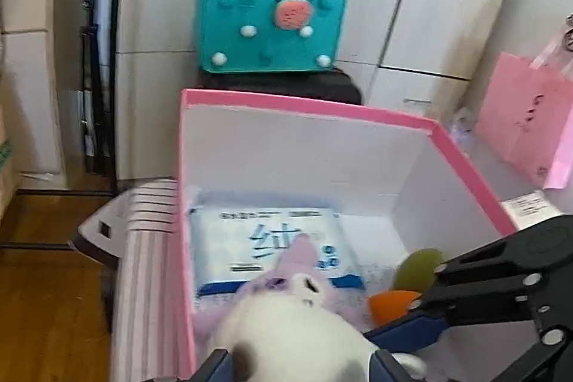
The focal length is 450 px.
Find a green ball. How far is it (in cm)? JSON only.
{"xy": [417, 271], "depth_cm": 31.6}
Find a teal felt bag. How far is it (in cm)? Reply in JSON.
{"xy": [274, 20], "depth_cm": 79.3}
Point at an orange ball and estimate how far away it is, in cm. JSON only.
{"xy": [387, 306], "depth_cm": 30.3}
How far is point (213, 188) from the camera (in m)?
0.350
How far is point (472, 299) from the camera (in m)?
0.186
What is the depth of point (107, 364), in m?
0.927
